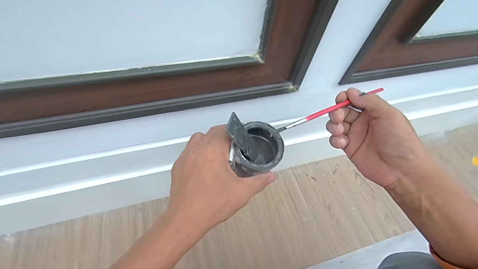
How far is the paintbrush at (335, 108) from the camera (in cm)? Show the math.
Edges: (276, 131), (383, 88)
Actual span across the view ≈ 14.5 cm
Span in pixels = √((383 − 276)² + (131 − 88)²) = 115 px
Focal length ≈ 210 px
Distance from the camera = focal length × actual span / span in pixels = 210 × 14.5 / 115 = 26.5 cm
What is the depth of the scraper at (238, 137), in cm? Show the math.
Edges: (232, 112), (247, 157)
Actual span across the view ≈ 5.8 cm
Span in pixels = √((247 − 232)² + (157 − 112)²) = 47 px
Distance from the camera = focal length × actual span / span in pixels = 210 × 5.8 / 47 = 25.9 cm
